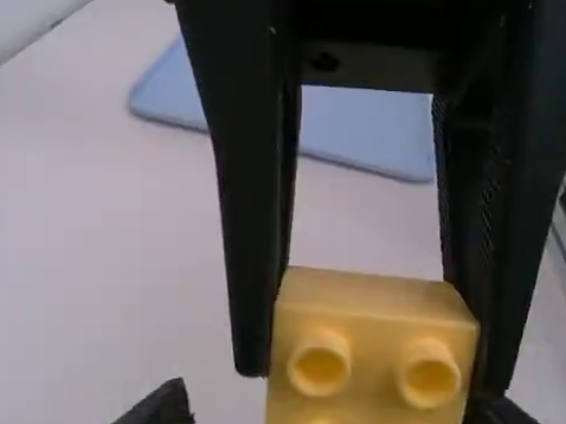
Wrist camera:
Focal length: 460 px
**What's the distance between the gripper's fingertips and the pale yellow brick @ (x=372, y=408)? Answer in mm. Roughly is fine. Spell it out.**
Twenty-five millimetres

